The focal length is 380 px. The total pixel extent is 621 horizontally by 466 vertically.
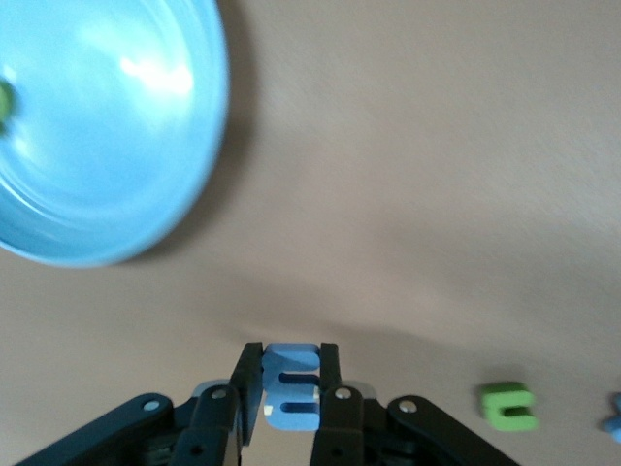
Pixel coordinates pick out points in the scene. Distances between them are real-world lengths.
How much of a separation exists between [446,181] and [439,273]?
0.159ft

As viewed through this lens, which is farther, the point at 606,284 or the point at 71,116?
the point at 71,116

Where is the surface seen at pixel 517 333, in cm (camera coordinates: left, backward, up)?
(-10.9, -19.9, -5.1)

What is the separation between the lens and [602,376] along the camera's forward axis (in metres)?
0.195

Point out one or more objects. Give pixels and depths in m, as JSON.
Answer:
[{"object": "blue plate", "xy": [98, 146], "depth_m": 0.215}]

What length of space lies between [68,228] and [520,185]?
0.252 m

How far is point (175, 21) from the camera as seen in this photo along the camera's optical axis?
193 mm

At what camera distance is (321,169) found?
200 millimetres

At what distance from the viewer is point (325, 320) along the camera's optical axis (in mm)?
216

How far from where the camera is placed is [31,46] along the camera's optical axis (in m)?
0.212

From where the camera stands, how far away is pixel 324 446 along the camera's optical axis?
3.43 inches

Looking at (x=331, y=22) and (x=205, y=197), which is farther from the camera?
(x=205, y=197)

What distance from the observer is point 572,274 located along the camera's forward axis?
0.188m

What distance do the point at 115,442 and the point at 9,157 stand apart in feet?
0.691

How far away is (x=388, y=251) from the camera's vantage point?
0.202m

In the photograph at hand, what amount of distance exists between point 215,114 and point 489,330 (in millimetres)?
179

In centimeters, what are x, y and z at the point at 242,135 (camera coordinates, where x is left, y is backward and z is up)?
(3.9, -20.3, 5.5)
